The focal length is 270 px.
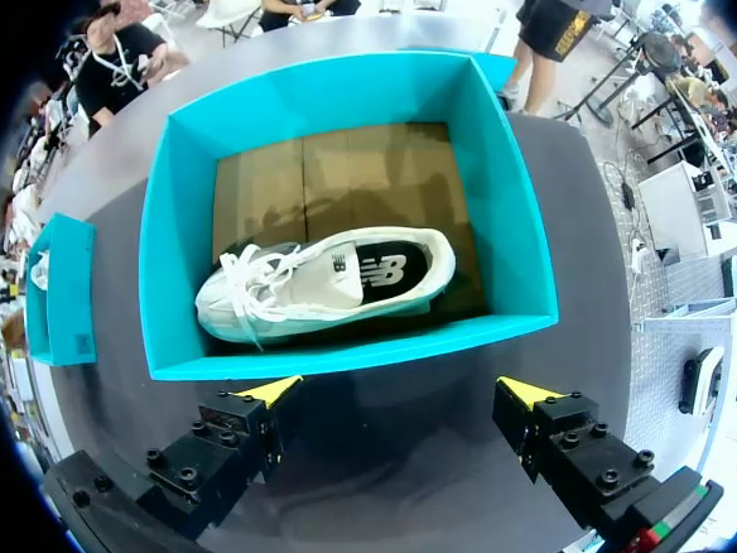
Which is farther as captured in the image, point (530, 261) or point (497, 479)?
point (497, 479)

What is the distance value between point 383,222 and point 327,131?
16.3 cm

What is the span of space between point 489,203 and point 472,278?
3.82 inches

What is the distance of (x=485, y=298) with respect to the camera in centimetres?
30.8

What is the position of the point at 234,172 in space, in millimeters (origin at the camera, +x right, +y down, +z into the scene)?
(-203, -153, 338)

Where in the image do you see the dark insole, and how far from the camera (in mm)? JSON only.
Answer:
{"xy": [383, 277], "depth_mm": 272}

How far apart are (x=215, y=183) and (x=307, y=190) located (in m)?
0.15

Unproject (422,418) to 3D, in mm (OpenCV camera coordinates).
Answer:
(64, 181, 300)

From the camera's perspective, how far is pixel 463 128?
283 mm

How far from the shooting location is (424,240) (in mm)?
217

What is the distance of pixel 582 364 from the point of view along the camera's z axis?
29.8 cm

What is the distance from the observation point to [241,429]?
0.07m

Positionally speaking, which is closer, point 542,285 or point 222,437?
point 222,437

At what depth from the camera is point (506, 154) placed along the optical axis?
206 millimetres

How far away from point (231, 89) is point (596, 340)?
0.61 meters

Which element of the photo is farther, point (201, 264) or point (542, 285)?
point (201, 264)

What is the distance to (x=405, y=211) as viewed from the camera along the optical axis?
326 mm

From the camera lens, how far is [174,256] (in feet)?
0.80
